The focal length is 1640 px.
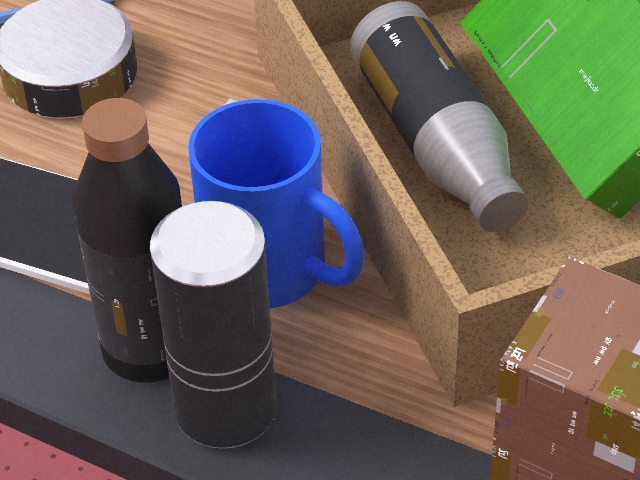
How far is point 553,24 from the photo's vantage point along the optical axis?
37.89 inches

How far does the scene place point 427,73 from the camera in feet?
3.10

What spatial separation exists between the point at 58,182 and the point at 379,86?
0.20 metres

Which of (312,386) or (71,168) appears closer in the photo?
(312,386)

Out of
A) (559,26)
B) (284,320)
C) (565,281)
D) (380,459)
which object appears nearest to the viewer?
(565,281)

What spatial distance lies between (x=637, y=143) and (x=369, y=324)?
6.97 inches

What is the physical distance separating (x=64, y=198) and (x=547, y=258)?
0.28 metres

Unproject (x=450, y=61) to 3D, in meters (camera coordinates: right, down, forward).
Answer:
(0.076, -0.104, 0.957)

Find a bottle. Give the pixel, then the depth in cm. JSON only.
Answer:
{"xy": [122, 235], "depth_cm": 78.2}

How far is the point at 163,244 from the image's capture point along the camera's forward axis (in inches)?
29.57

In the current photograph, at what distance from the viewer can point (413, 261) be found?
844 mm

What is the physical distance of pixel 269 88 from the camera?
102.1 cm

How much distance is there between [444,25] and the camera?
3.456 ft

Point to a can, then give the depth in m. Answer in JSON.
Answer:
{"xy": [216, 322], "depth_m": 0.758}

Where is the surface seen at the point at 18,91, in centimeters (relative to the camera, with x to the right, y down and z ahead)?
(-18.4, -9.0, 99.7)

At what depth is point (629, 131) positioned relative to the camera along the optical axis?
2.959 feet

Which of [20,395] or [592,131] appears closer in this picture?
[20,395]

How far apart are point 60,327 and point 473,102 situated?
0.866 feet

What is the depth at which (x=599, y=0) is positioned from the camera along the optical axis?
3.098ft
